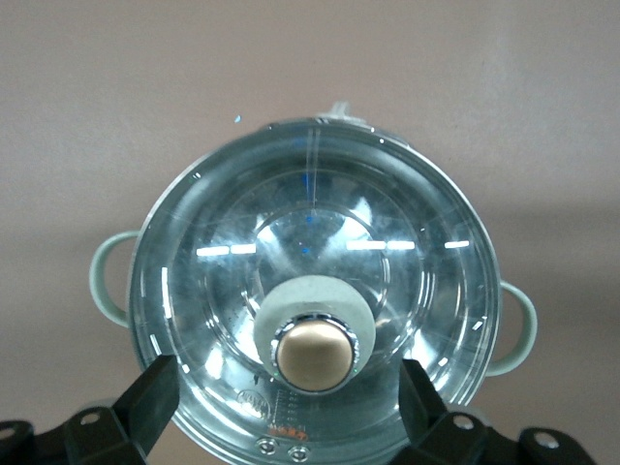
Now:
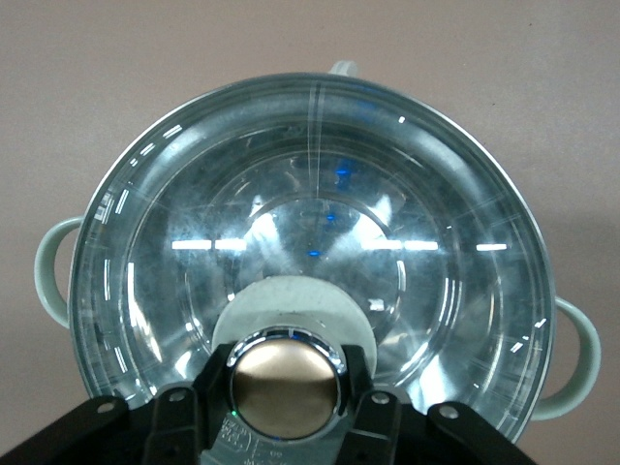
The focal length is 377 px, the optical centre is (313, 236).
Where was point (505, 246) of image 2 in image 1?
[467, 243]
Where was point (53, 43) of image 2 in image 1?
[72, 72]
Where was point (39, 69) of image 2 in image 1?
[59, 96]
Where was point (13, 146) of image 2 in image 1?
[35, 165]
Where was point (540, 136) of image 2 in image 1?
[493, 152]
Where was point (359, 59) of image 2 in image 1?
[346, 89]
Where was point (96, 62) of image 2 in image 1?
[112, 90]
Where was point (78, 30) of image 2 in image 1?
[96, 61]
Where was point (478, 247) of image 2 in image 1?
[446, 245]
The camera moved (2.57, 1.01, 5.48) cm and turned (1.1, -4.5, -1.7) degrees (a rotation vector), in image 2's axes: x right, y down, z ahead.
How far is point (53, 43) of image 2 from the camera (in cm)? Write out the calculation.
Match in image 1: (72, 72)
Lens distortion: small
With the camera's turn undone = (72, 72) rotated by (-1.1, 4.5, 1.7) degrees = (118, 81)
Shift in x = 118 − 53 = 65 px
Pixels from centre = 118 − 313 = -195 px
Depth = (focal length × move right − pixels from centre × move ahead) / shift = (377 × 2.57 − (-195) × 5.48) / 65 = (968.89 − (-1068.6)) / 65 = 2037.49 / 65 = 31.3 cm
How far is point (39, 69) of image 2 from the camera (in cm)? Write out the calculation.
Match in image 1: (59, 96)
Lens distortion: small
With the camera's turn undone = (59, 96) rotated by (-1.1, 4.5, 1.7) degrees = (105, 104)
Shift in x = 105 − 39 = 66 px
Pixels from centre = 105 − 313 = -208 px
Depth = (focal length × move right − pixels from centre × move ahead) / shift = (377 × 2.57 − (-208) × 5.48) / 66 = (968.89 − (-1139.84)) / 66 = 2108.73 / 66 = 32.0 cm
